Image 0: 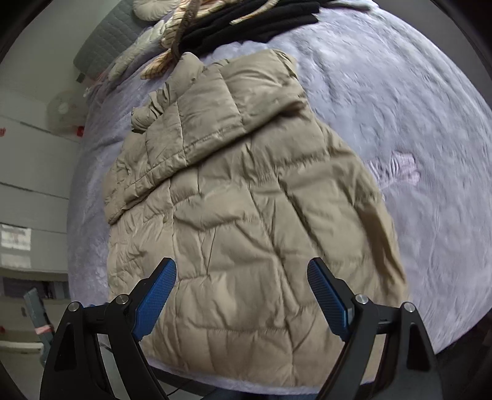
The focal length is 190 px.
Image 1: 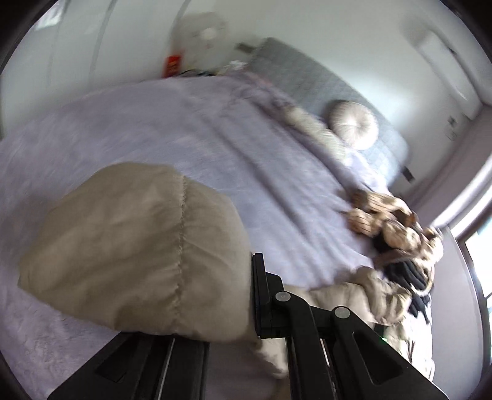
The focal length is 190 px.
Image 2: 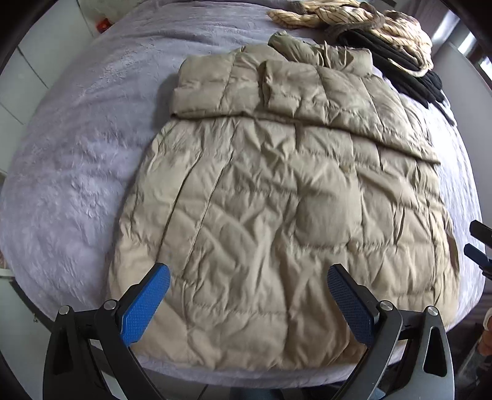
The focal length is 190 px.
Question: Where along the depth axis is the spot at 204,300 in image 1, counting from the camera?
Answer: Depth: 63 mm.

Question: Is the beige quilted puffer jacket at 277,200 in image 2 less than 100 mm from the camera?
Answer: no

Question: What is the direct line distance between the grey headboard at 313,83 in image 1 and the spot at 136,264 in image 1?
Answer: roughly 1597 mm

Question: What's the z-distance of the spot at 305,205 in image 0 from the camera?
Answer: Roughly 183 mm.

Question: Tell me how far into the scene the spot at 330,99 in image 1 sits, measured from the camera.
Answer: Around 1200 mm.

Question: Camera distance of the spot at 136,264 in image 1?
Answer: Close to 62 mm.

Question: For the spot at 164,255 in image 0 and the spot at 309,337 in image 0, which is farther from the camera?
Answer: the spot at 164,255 in image 0

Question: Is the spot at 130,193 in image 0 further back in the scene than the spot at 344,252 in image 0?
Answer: yes

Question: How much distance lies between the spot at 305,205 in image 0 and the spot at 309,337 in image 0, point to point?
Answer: Best guess: 130 mm.

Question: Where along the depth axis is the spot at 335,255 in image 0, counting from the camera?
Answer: It's about 153 mm away.

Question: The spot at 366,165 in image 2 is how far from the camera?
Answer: Around 226 mm.

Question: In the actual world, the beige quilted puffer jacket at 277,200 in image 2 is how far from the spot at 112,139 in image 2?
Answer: 296 mm or so.

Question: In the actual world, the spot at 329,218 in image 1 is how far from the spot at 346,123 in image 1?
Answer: I'd say 1020 mm.

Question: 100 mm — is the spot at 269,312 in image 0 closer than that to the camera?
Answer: no

